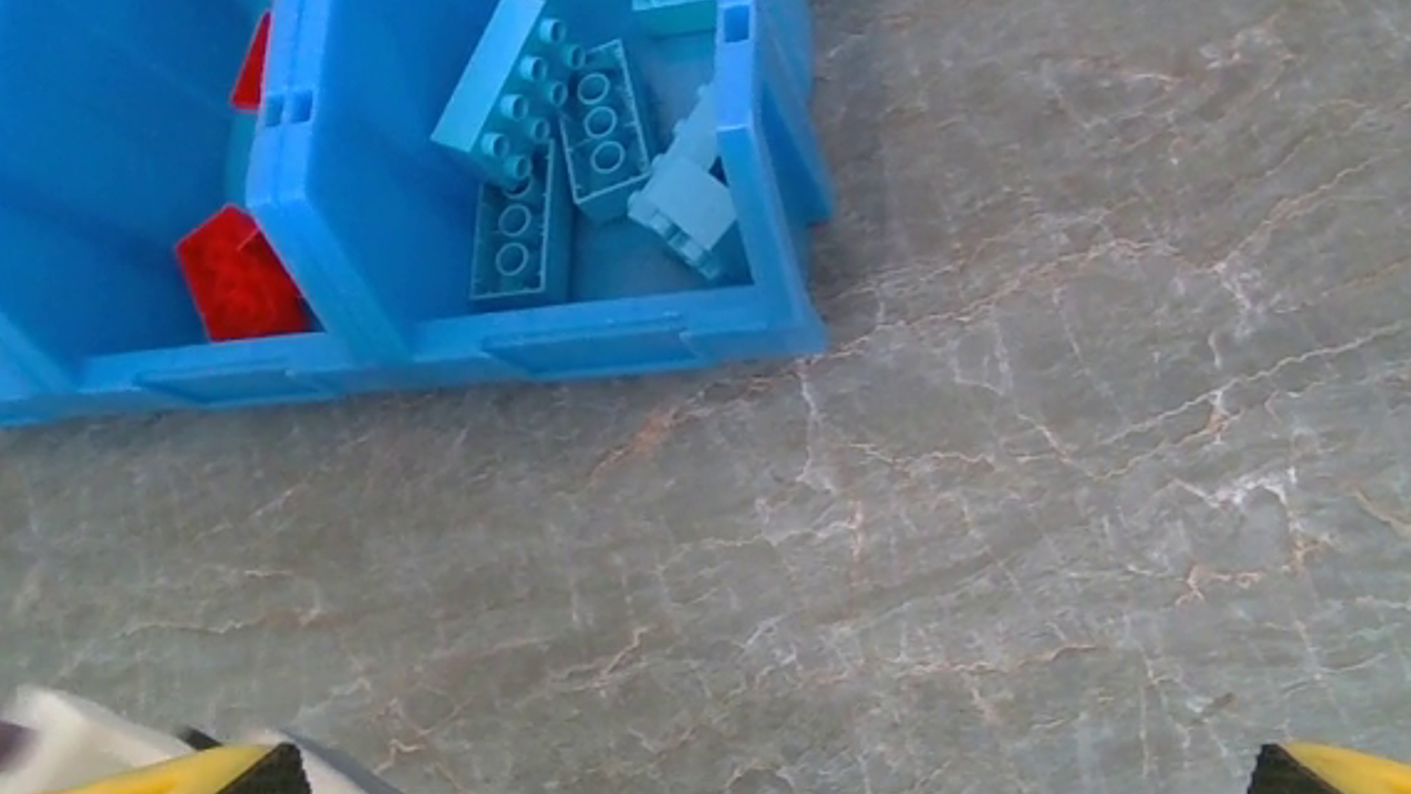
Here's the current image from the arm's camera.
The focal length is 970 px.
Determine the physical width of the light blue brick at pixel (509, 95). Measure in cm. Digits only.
3.6
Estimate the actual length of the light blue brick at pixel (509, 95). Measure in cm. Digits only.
6.3
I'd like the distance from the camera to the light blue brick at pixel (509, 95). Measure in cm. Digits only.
34.8
